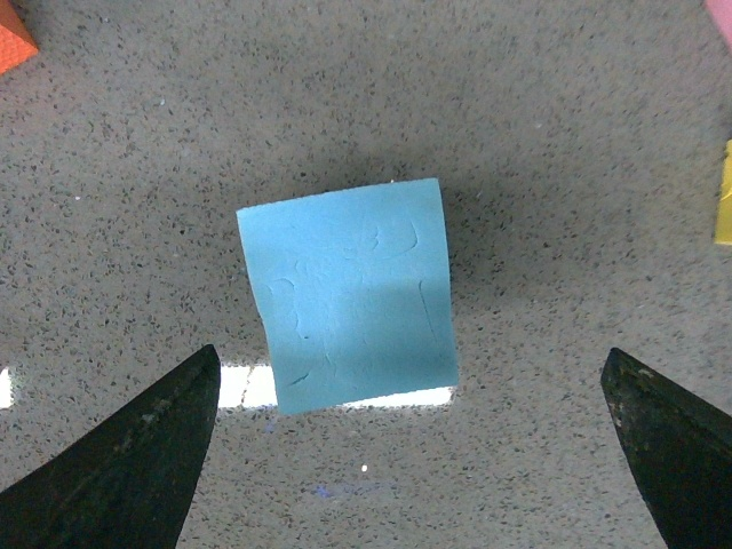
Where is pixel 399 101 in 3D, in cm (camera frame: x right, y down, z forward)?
(1.8, -9.7, 24.4)

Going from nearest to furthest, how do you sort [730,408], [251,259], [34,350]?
[251,259]
[34,350]
[730,408]

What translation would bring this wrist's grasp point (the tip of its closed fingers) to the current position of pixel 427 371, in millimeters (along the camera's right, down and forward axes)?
(7, 7, 29)

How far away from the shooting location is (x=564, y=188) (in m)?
0.25

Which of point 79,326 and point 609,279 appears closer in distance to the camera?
point 79,326

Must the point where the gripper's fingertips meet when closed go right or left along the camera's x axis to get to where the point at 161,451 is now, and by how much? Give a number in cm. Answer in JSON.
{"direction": "left", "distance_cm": 4.4}

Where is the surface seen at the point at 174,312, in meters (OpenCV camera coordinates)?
(-0.100, 0.016, 0.237)

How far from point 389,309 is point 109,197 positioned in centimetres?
18.1

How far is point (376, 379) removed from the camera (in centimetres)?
12.9

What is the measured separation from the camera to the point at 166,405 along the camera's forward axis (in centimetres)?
7.7

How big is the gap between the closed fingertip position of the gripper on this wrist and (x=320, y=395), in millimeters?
38

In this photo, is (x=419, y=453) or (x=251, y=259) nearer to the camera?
(x=251, y=259)

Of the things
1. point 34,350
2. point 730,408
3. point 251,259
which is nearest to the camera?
point 251,259

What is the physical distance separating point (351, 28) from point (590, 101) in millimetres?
138

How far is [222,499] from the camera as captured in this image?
24.2cm

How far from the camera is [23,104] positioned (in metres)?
0.23

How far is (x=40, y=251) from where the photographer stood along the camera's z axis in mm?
231

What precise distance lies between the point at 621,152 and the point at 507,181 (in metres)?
0.07

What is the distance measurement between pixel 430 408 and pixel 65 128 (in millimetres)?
241

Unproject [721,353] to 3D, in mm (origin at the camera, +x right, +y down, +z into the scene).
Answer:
(204, 42, 260)

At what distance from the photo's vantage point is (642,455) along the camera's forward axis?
0.09 metres

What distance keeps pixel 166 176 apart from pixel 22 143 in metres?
0.07

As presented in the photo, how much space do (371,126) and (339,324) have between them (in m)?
0.15

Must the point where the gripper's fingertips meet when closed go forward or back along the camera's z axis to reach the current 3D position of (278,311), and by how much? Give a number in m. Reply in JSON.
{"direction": "forward", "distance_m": 0.026}

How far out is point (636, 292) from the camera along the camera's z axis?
0.26m

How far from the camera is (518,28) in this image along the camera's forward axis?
24.8cm

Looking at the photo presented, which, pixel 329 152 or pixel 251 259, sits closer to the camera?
pixel 251 259
